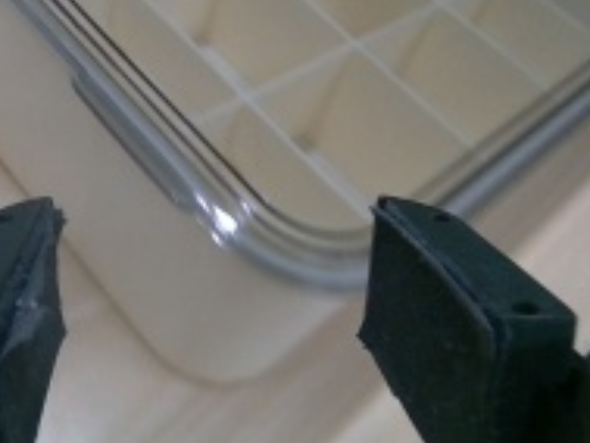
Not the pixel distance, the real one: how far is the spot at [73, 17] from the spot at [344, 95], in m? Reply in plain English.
Somewhere around 0.123 meters.
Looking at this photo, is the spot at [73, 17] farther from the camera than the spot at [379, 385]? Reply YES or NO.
NO
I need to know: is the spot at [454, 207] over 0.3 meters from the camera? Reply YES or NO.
NO
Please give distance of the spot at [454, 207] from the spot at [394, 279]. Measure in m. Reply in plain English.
It comes to 0.082 meters.
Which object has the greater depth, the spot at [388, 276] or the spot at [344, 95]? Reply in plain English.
Looks like the spot at [344, 95].
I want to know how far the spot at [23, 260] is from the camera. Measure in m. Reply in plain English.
The camera is 0.080 meters from the spot at [23, 260].
